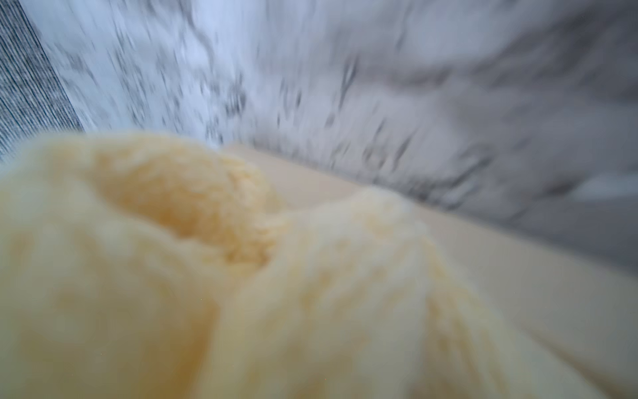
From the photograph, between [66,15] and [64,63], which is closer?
[66,15]

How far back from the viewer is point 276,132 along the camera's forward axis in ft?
0.301

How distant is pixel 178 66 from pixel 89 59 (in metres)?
0.134

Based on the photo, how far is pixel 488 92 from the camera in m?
0.048

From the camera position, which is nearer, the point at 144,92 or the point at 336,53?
the point at 336,53

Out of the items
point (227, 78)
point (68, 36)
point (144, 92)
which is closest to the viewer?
point (227, 78)

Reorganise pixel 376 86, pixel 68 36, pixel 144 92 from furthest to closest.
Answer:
pixel 68 36 > pixel 144 92 > pixel 376 86

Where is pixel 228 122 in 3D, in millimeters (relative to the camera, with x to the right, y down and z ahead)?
(-40, -33, 108)

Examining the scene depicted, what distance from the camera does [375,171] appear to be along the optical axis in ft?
0.239

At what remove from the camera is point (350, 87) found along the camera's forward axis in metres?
0.065

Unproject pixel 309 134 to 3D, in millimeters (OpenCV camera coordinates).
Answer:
(-1, -21, 82)

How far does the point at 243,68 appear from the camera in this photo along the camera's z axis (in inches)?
3.47

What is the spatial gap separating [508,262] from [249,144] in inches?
4.00

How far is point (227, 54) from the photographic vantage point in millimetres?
90

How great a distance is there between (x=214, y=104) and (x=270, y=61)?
4.5 centimetres

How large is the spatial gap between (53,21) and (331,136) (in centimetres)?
27.4

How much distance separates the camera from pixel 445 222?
0.221ft

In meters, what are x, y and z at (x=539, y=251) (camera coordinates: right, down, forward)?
(0.057, 0.013, 0.056)

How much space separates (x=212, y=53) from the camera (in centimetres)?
9.5

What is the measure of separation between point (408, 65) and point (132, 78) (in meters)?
0.178

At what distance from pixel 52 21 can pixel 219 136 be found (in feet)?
0.707

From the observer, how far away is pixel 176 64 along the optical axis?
0.373 feet
